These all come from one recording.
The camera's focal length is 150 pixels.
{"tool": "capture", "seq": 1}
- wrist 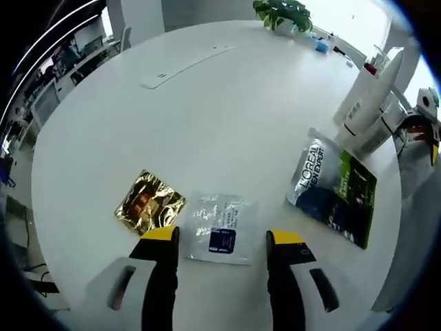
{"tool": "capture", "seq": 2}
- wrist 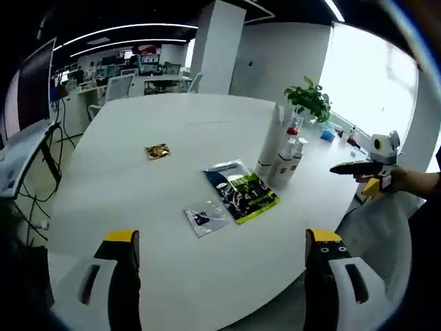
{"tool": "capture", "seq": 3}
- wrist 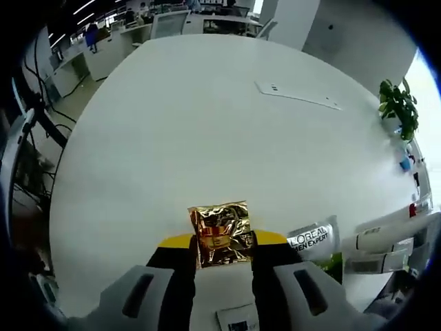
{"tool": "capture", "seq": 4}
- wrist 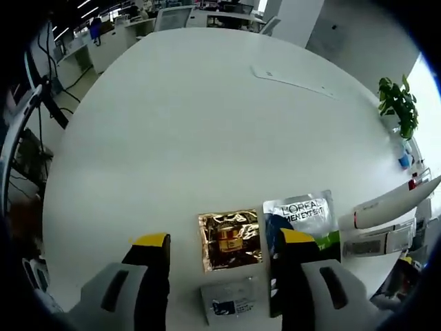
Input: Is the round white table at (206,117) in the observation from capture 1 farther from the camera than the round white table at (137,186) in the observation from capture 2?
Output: No
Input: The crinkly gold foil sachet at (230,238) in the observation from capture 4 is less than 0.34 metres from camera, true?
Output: Yes
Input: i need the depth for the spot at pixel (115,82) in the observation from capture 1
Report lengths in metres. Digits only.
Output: 0.256
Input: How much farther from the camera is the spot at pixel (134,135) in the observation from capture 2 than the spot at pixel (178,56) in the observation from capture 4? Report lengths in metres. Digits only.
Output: 0.112
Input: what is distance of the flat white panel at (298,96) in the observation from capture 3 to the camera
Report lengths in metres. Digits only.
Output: 0.294
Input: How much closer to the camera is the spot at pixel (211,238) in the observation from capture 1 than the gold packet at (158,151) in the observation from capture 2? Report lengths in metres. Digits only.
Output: 0.249
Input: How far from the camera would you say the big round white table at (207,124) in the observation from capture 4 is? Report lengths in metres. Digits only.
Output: 0.201
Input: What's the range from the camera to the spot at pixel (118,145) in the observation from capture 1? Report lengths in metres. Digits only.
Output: 0.164
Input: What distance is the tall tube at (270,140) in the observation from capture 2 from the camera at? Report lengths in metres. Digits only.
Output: 0.310
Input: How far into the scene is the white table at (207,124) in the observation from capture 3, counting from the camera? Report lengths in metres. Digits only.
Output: 0.221
